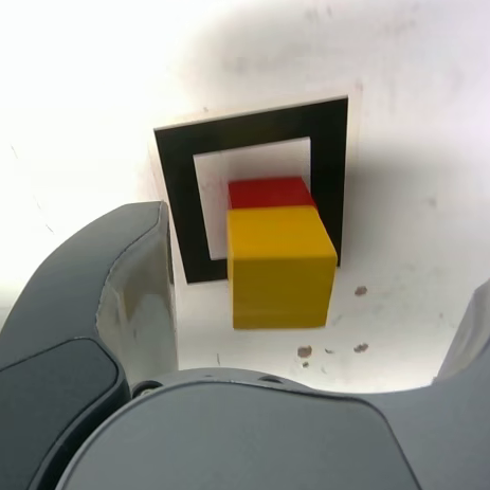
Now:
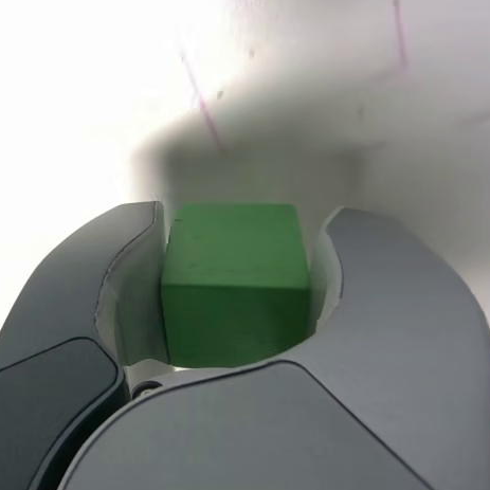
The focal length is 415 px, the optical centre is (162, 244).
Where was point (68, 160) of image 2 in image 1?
out of view
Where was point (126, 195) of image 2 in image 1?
out of view
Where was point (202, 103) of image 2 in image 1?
out of view
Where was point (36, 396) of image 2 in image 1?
on the gripper
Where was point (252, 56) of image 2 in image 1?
out of view
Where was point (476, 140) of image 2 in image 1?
out of view
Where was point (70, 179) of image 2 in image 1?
out of view
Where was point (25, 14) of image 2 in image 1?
out of view
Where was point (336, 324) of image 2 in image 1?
moved
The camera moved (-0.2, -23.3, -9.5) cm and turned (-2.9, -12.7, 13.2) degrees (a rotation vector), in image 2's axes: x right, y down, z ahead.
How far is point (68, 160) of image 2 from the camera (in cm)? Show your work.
In image 1: out of view, so can't triangulate
Estimated depth ≈ 15.8 cm
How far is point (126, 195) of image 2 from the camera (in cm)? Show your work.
In image 1: out of view, so can't triangulate
Estimated depth ≈ 16.5 cm
